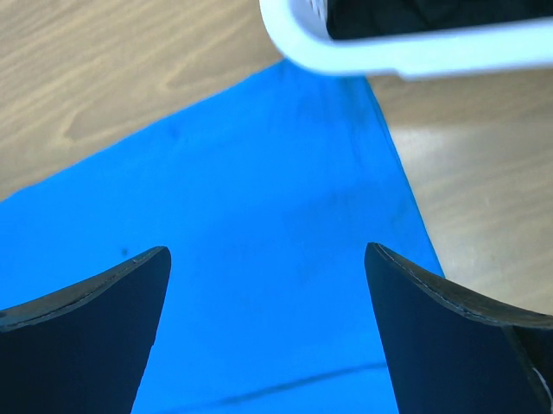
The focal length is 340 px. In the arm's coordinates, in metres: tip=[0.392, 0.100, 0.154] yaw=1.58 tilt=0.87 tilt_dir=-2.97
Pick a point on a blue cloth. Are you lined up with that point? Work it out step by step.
Blue cloth: pixel (268, 185)
Spot straight below the gripper: (303, 230)
Error right in the picture: about -0.027 m
Error up in the picture: about 0.036 m
Picture right, in the arm's axes = (cos(yaw), sin(yaw)) = (cos(1.58), sin(1.58)) = (-0.009, 1.000)
Picture up, in the arm's axes = (-sin(yaw), cos(yaw)) = (-1.000, -0.009)
Move = error right * picture right + error up * picture up = -0.027 * (-0.009, 1.000) + 0.036 * (-1.000, -0.009) = (-0.036, -0.027) m
Target = tip + move = (0.392, 0.100) + (-0.036, -0.027) = (0.356, 0.073) m
Distance to move = sqrt((-0.036)^2 + (-0.027)^2) = 0.045 m
Lined up (within 0.02 m)? 0.045 >= 0.02, so no
